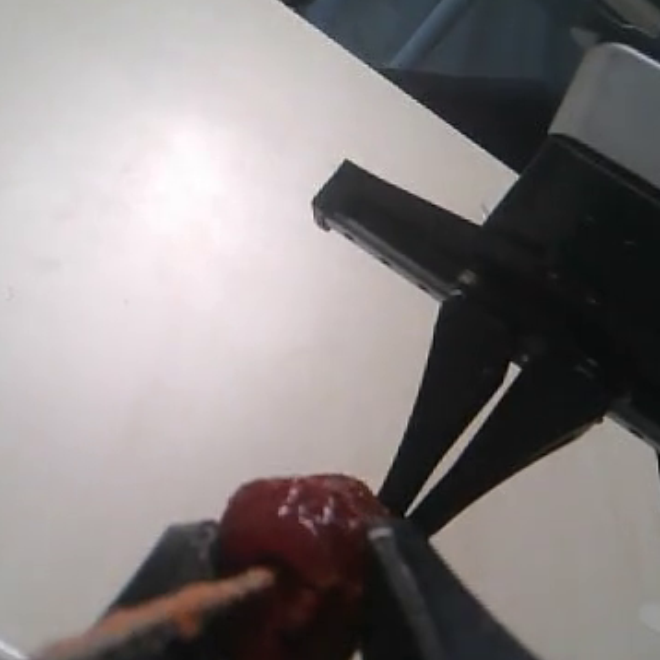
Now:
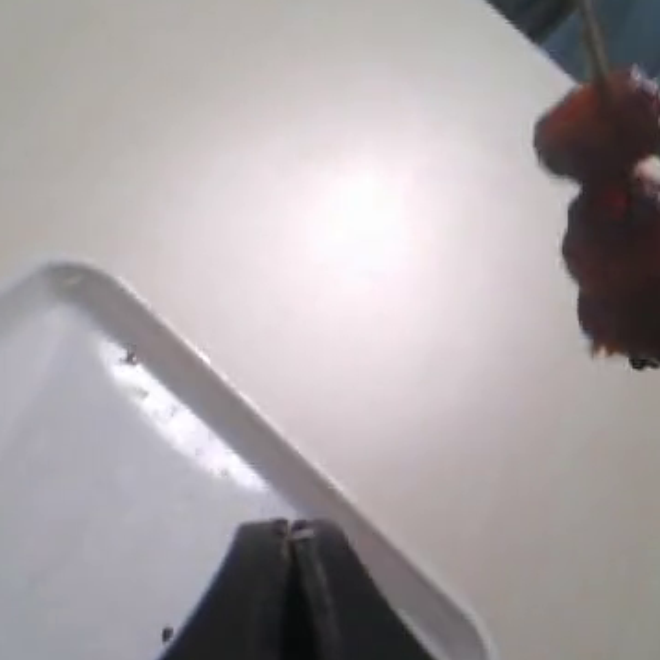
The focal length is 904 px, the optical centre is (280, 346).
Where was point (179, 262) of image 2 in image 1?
out of view
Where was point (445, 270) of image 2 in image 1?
[159, 291]
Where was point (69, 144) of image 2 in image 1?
out of view
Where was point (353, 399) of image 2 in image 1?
[29, 496]
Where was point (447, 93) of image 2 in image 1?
[154, 70]
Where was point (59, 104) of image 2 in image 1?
out of view
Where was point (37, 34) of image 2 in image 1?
out of view
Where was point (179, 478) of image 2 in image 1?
out of view
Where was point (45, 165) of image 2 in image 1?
out of view
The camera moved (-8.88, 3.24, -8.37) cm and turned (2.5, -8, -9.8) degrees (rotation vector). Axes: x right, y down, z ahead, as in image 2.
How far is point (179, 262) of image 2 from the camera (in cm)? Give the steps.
Match in image 1: out of view, so can't triangulate
Depth ~ 41.1 cm
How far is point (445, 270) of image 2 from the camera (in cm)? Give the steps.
Match in image 1: (159, 291)
Lens distortion: small
With the camera's turn undone = (159, 291) rotated by (-2.5, 8, 9.8) degrees = (293, 322)
Parallax in x = 293 - 445 = -152 px
Pixels from centre = 293 - 280 = 13 px
Depth = (focal length * move right - pixels from centre * move ahead) / parallax = (904 * (-8.88) - 13 * (-8.37)) / (-152) = (-8027.52 - (-108.81)) / (-152) = -7918.71 / (-152) = 52.1 cm
